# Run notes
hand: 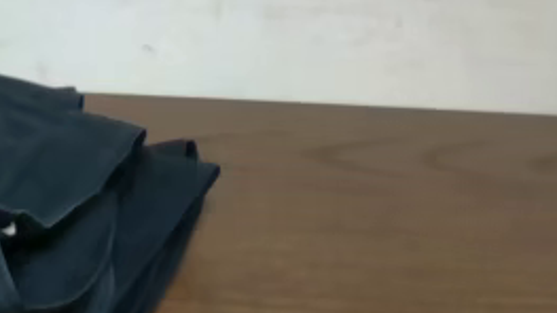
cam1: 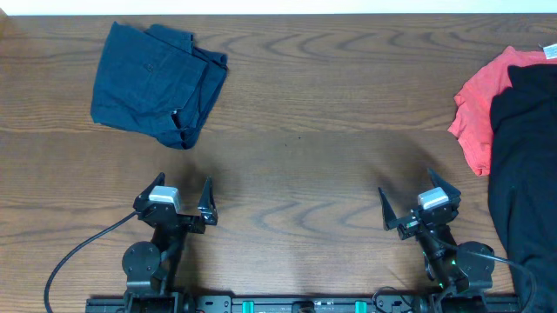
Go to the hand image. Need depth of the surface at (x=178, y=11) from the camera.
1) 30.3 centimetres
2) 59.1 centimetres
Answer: 2)
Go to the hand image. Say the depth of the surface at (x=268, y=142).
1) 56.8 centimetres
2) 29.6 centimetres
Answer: 1)
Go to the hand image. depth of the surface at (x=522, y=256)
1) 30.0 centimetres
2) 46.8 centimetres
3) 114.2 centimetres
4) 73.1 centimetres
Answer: 2)
